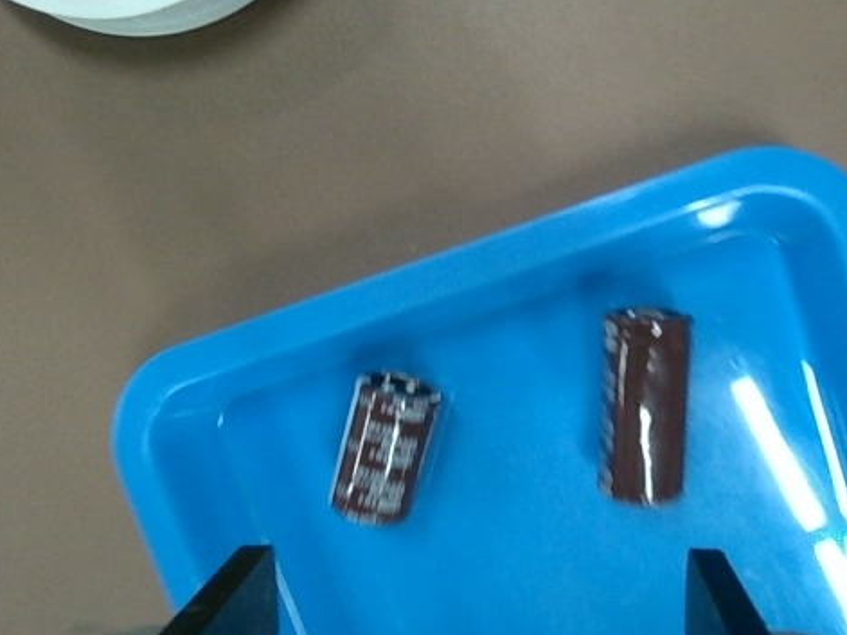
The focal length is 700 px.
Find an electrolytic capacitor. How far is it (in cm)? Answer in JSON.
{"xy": [394, 405], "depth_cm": 23.1}
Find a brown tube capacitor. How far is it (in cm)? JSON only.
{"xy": [646, 340], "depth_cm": 22.3}
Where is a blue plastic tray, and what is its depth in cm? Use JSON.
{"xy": [517, 610], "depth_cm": 26.9}
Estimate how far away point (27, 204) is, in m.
0.265
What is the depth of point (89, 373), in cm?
27.3
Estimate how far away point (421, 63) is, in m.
0.244
